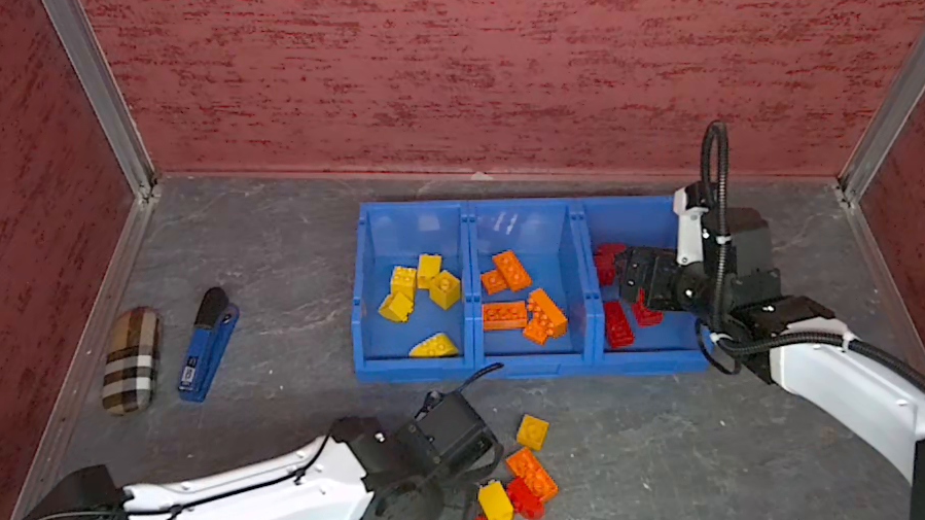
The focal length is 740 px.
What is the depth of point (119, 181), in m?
1.233
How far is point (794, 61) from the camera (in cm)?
109.2
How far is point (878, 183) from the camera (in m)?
1.217
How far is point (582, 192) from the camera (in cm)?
125.2
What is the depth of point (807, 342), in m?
0.622
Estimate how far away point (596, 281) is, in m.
0.966
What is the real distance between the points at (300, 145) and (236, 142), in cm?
10.7
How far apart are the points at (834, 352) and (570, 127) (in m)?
0.659
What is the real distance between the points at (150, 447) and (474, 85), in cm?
67.0
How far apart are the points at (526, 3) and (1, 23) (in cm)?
66.0
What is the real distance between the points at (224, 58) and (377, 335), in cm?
46.4
